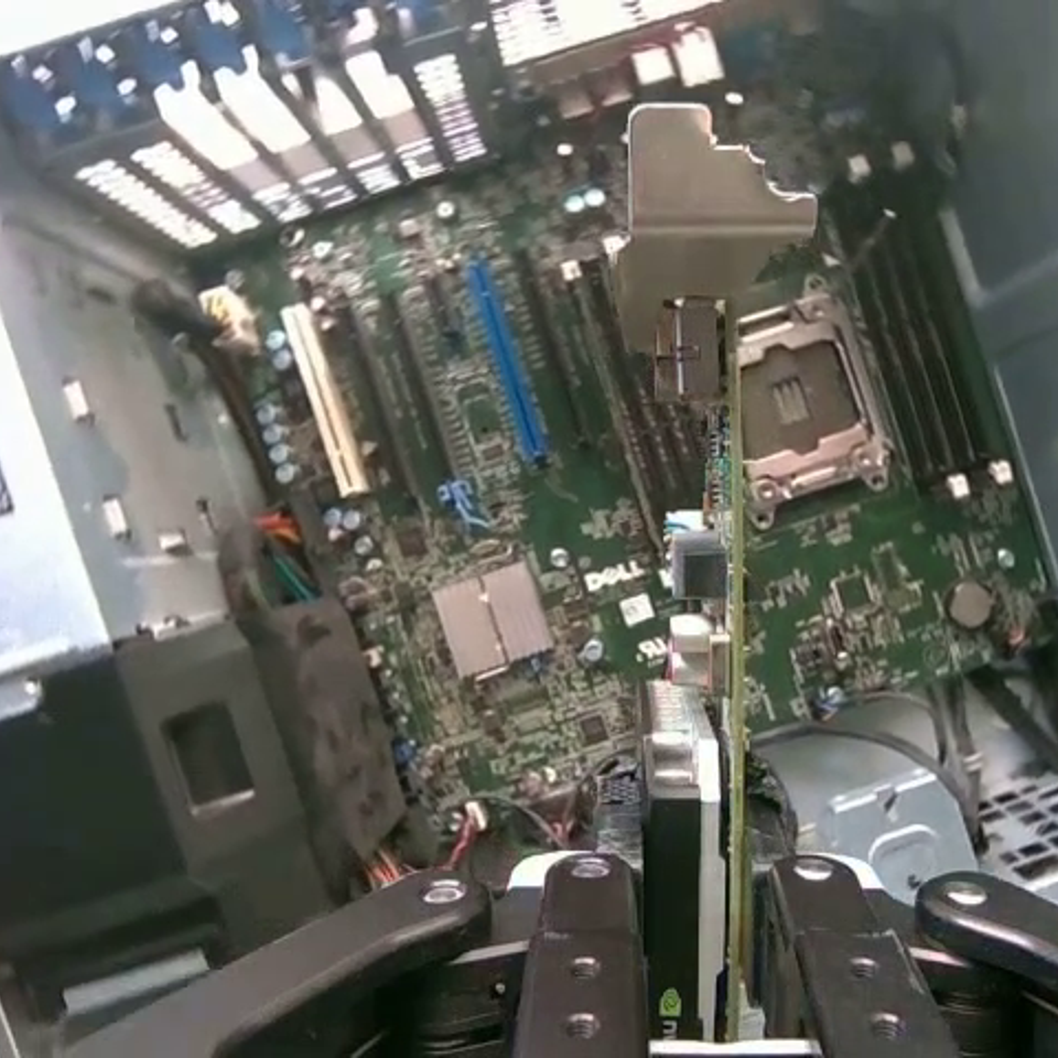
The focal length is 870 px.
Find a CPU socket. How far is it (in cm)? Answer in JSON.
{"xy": [814, 439], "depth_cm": 39.4}
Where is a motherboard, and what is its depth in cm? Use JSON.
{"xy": [486, 468], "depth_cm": 39.2}
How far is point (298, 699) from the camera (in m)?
0.298
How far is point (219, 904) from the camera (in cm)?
25.3
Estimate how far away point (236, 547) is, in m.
0.327
